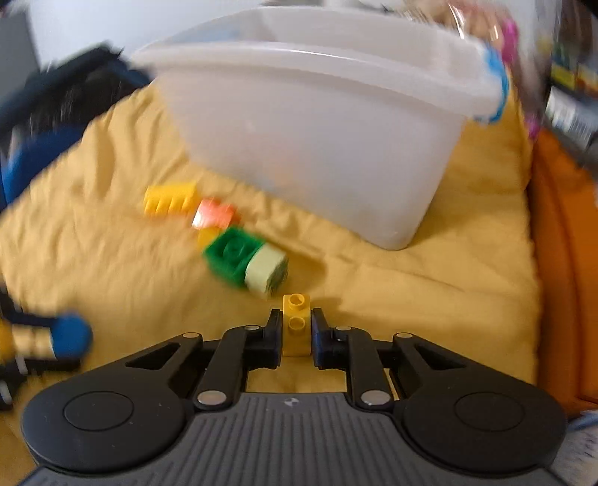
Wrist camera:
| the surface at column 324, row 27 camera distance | 216 mm |
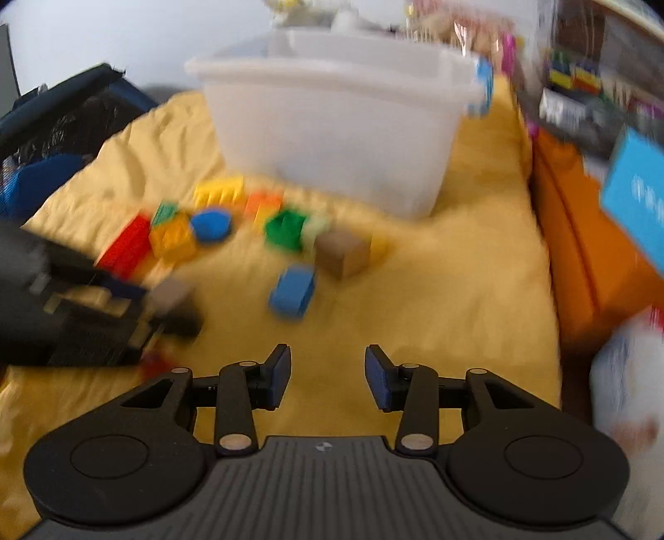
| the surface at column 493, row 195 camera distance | 286 mm |
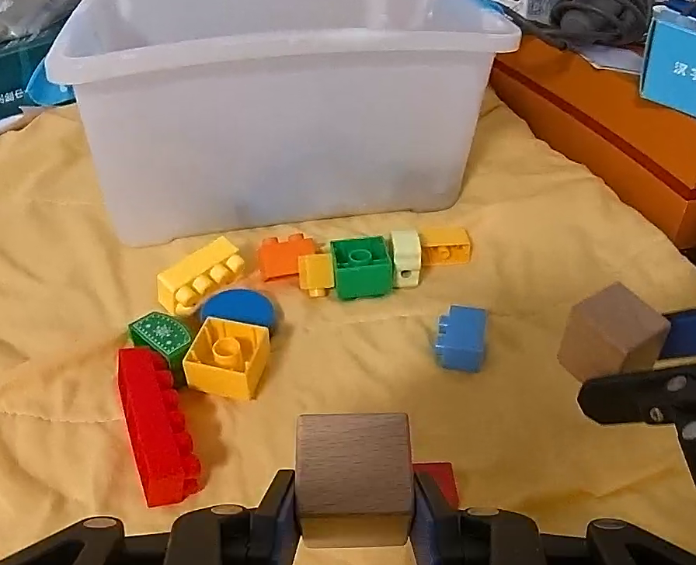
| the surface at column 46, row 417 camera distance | 245 mm |
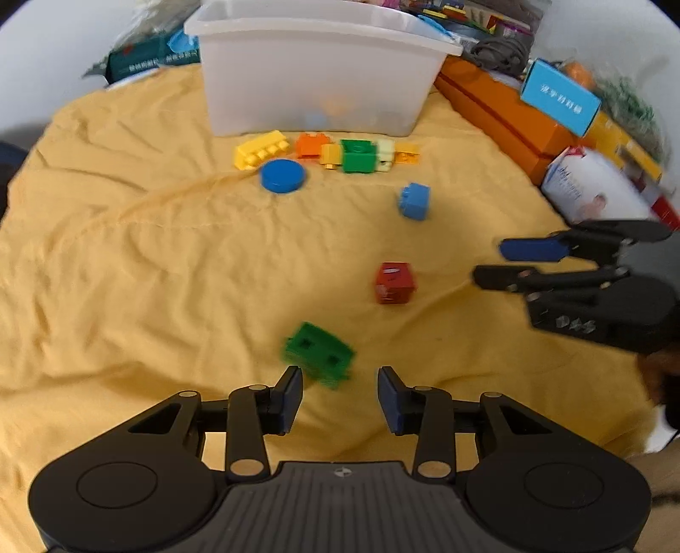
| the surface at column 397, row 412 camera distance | 101 mm |
